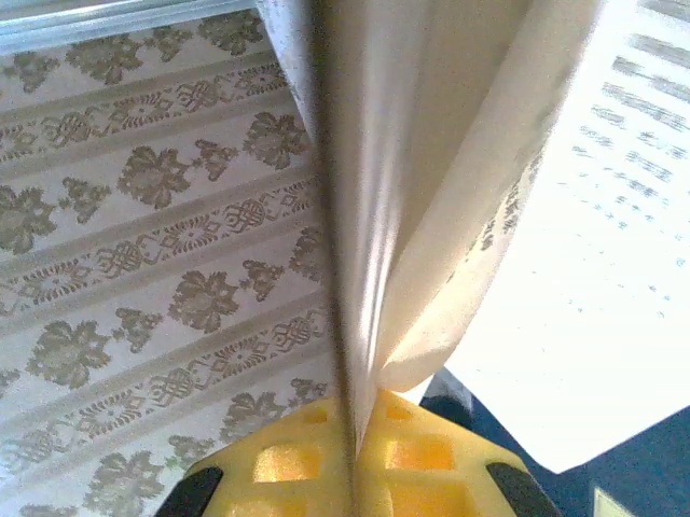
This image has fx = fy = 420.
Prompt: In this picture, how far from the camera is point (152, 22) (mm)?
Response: 447 millimeters.

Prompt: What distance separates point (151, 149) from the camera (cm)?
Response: 44.6 centimeters.

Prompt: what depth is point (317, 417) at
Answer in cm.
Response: 8.0 centimeters.

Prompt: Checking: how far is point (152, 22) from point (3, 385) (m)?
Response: 0.394 meters.

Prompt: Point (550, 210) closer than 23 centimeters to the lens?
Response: Yes.

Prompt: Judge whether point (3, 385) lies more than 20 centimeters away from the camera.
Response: Yes.

